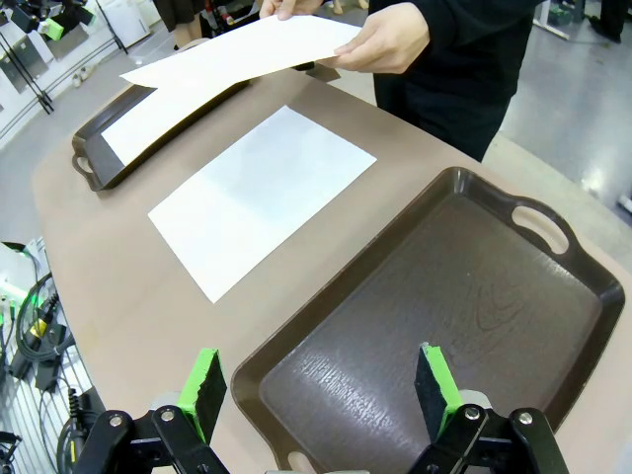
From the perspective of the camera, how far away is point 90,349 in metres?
0.418

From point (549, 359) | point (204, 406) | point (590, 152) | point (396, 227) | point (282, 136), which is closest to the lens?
point (204, 406)

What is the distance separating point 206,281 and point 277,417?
18.2 centimetres

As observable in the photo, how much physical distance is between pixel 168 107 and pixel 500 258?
613 millimetres

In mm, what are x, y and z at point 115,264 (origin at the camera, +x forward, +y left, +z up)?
(472, 284, -23)

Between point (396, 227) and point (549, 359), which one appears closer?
point (549, 359)

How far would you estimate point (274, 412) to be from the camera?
352 mm

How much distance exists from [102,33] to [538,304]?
423.6 cm

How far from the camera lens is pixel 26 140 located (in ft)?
9.334

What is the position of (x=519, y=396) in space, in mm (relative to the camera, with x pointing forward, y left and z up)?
(289, -203, -144)

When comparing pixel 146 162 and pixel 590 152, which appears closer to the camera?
pixel 146 162

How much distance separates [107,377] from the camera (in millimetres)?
393

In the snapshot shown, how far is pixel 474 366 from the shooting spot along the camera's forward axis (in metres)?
0.319

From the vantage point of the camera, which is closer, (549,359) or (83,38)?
(549,359)

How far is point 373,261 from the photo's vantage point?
39.2cm

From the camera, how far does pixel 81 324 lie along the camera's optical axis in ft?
1.439

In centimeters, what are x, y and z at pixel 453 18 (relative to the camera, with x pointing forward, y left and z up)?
(31.8, -15.8, 25.3)

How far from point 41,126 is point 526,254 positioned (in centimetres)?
407.5

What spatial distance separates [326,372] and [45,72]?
4199 millimetres

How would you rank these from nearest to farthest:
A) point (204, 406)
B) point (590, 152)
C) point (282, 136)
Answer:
point (204, 406)
point (282, 136)
point (590, 152)

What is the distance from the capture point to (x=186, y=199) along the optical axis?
19.45 inches

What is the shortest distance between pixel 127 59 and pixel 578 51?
369.9 centimetres

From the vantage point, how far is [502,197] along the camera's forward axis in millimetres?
383
